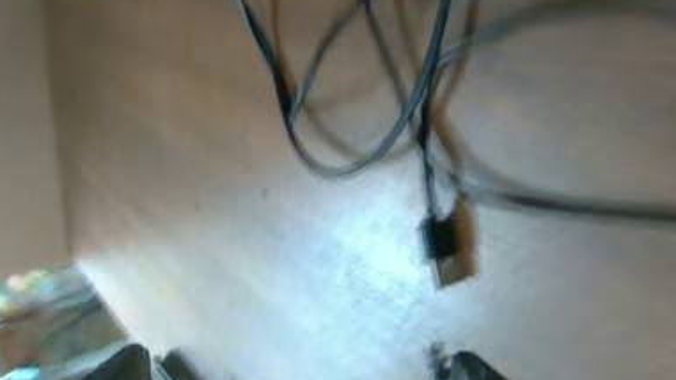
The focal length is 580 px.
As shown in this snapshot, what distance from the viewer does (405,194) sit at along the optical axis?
268 mm

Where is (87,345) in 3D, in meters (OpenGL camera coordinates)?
(-0.999, -0.620, -2.263)

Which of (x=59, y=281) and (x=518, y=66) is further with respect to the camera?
(x=59, y=281)

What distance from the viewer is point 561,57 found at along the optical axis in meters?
0.197

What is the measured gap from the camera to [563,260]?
21.3cm

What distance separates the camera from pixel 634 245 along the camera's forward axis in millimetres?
193

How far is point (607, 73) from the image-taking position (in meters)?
0.187

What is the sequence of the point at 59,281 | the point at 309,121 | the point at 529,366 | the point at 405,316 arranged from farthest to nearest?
the point at 59,281
the point at 309,121
the point at 405,316
the point at 529,366

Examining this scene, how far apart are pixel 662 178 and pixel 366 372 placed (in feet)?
0.625

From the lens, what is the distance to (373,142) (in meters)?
0.278

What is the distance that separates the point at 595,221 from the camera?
0.201m

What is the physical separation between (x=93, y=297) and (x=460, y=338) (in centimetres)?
256.8

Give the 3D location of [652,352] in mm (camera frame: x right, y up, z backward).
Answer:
(102, -53, -196)

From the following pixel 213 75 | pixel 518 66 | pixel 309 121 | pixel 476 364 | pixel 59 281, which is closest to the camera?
pixel 476 364

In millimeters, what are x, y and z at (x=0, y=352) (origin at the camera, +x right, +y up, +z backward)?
(-1302, -628, -2164)

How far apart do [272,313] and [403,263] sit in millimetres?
140

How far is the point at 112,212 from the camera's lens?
0.615 metres

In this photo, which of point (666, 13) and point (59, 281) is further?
point (59, 281)

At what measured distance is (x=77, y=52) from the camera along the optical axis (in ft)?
2.015

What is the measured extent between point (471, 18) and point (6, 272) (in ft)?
2.510

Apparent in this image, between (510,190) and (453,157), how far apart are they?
1.14 inches

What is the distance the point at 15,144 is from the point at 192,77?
0.445m

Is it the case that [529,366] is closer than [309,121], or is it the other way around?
[529,366]
